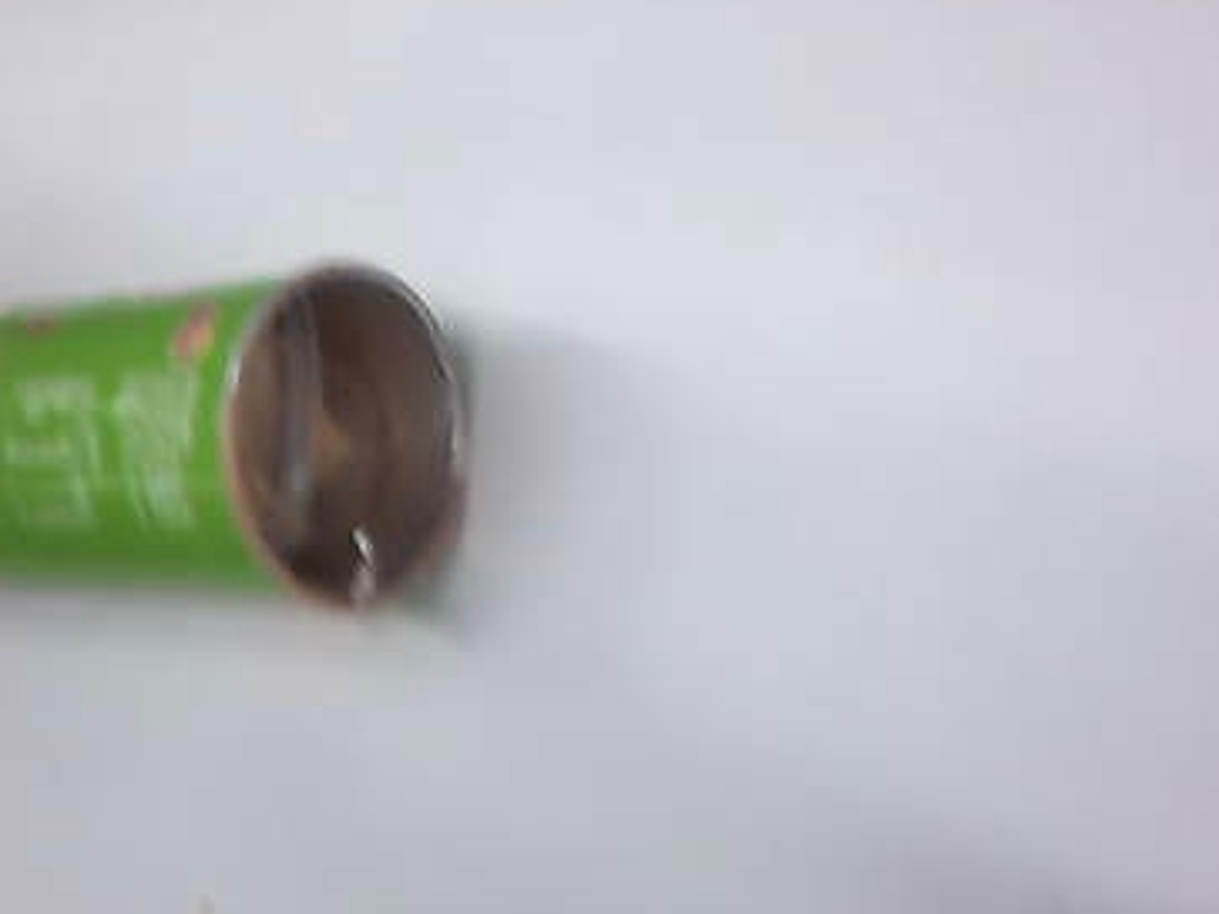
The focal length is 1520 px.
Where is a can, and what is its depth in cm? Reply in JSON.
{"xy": [260, 431], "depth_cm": 28.6}
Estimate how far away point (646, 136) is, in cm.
32.9
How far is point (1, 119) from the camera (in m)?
0.469
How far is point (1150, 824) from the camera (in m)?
0.246
